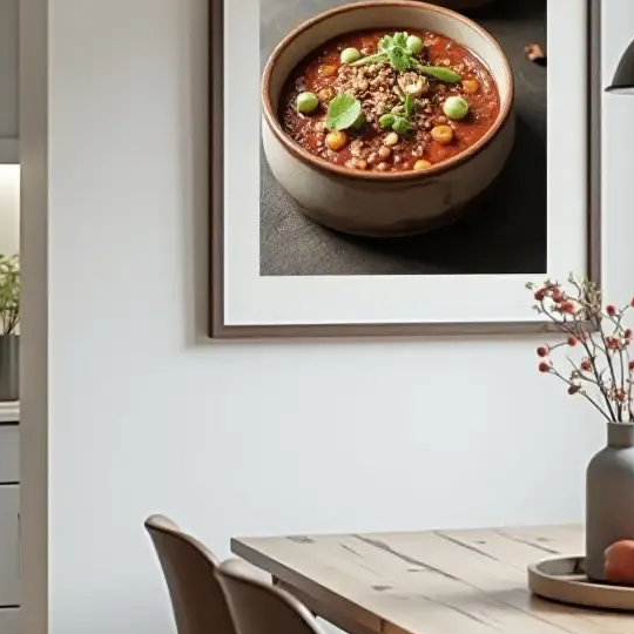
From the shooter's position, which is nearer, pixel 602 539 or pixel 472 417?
pixel 602 539

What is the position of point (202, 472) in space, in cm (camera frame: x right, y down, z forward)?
(-23, 32, 428)

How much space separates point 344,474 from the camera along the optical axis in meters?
4.36

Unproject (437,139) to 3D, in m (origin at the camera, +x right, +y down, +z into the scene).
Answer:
(0.25, -0.37, 4.33)

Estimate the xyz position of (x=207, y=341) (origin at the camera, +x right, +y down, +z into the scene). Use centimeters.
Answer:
(-22, 5, 427)

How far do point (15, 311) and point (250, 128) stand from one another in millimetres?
1565

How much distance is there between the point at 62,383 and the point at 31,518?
358mm

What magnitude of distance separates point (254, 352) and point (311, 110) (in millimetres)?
515

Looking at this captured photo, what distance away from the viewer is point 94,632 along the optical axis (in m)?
4.24

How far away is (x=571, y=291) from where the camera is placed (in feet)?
14.7

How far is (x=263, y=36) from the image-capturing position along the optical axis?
4258 mm

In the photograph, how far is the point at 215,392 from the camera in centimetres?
428

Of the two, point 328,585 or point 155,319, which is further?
point 155,319

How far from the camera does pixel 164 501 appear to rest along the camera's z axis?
14.0 ft

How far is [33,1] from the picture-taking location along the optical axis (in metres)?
4.29

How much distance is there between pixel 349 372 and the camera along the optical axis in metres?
4.35

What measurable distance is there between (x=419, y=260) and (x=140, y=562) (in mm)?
848

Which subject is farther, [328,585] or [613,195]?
[613,195]

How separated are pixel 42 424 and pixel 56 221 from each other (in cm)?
41

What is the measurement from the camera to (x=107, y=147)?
13.8ft

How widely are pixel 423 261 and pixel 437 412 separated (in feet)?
1.07
